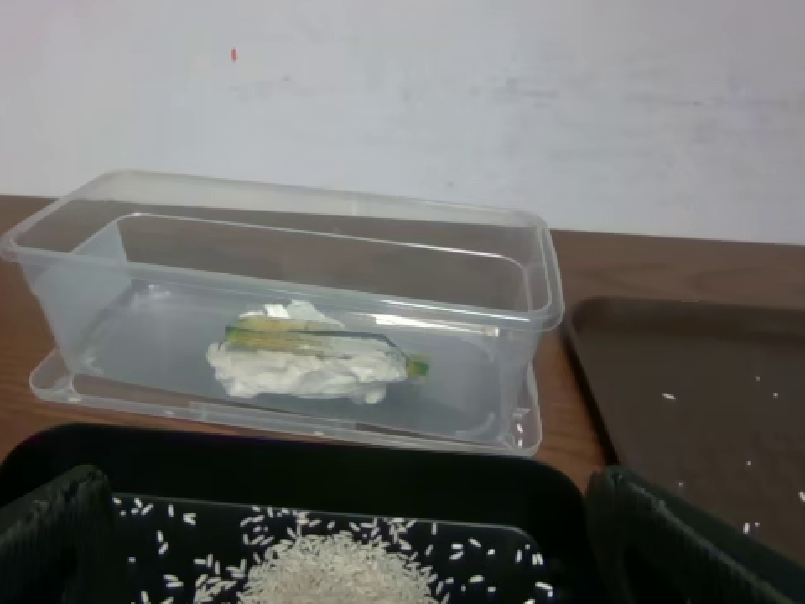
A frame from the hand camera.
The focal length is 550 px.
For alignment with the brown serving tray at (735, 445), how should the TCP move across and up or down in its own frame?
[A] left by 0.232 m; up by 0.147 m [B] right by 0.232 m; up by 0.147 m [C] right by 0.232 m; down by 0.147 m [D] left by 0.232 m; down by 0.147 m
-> [C]
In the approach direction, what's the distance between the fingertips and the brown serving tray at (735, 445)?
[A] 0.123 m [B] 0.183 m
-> [B]
